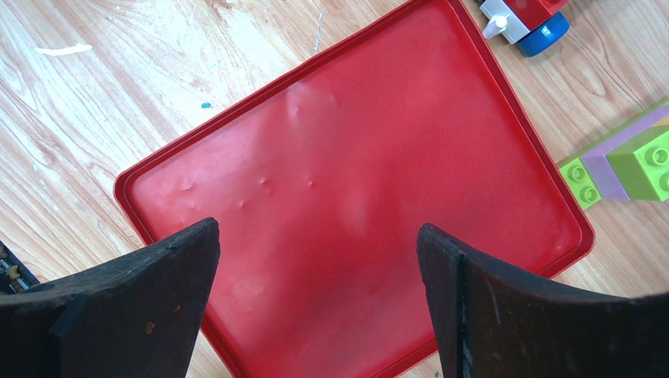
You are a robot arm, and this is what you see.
the toy at (528, 20) from gripper fingertips	17.0 cm
the flat red lid at (356, 157) or the blocks at (624, 166) nearest fingertips	the flat red lid
